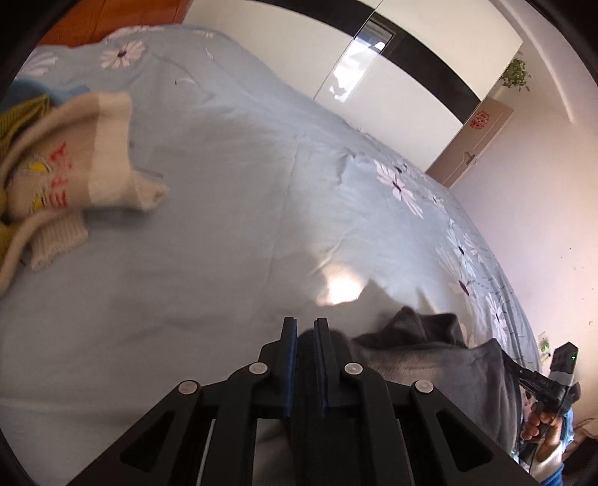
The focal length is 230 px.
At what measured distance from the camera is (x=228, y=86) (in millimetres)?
510

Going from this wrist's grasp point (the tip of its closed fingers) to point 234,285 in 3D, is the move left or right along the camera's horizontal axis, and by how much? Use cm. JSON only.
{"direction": "left", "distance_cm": 5.9}

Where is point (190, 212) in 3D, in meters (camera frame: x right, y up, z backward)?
(-0.118, 0.054, -0.217)

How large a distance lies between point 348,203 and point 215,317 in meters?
0.321

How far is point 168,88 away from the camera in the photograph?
345 mm

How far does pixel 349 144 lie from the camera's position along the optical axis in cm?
72.9

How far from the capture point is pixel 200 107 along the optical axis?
15.13 inches

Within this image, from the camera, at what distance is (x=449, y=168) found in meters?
2.363

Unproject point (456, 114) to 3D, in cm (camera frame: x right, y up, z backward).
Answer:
(116.3, 112.6, -117.2)

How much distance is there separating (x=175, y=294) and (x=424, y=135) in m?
1.847

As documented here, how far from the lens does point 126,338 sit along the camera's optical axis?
0.387 feet

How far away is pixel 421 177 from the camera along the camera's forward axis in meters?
1.178

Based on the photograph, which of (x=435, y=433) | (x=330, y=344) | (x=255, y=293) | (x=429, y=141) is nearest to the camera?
(x=435, y=433)

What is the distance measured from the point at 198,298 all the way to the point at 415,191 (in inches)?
34.90

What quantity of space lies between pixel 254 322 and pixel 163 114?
40.5cm

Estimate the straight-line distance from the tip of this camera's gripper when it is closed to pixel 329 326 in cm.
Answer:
9.4

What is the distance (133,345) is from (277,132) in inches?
20.01

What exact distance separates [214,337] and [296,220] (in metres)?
0.186

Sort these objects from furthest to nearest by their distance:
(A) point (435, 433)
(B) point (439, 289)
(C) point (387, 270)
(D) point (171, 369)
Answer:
1. (B) point (439, 289)
2. (C) point (387, 270)
3. (D) point (171, 369)
4. (A) point (435, 433)

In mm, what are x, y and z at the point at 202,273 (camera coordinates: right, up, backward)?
(-86, -9, -184)

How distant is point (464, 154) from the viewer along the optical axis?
214.3cm

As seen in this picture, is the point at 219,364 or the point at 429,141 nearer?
the point at 219,364

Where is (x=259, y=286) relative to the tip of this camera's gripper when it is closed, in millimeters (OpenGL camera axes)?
(-39, 14, -76)

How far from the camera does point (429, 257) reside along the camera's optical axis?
467mm

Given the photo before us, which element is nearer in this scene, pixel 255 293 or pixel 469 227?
pixel 255 293

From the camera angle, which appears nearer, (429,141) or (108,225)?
(108,225)

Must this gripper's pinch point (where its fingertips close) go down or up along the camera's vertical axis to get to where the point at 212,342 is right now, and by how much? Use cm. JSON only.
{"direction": "down", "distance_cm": 2.3}
